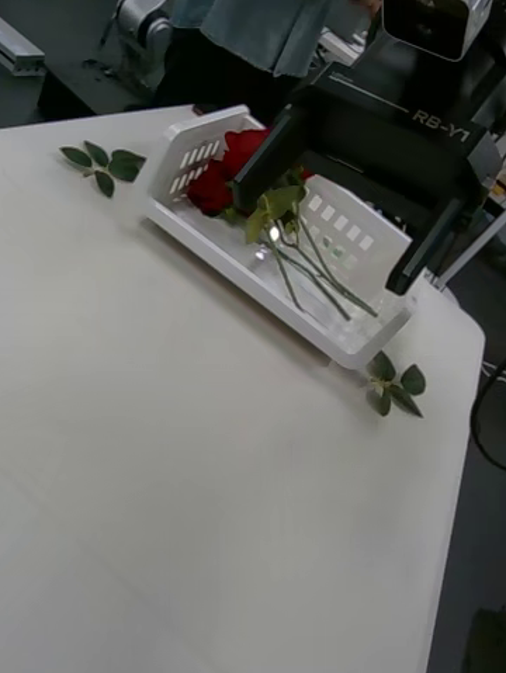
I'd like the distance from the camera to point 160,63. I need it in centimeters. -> I'd estimate 215.3 cm.
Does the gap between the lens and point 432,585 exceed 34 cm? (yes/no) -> yes
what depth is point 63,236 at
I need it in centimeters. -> Approximately 60.8 cm.
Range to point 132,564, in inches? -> The depth is 15.5 in.
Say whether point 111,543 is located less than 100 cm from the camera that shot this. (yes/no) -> yes
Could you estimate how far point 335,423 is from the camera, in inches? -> Approximately 25.1 in.
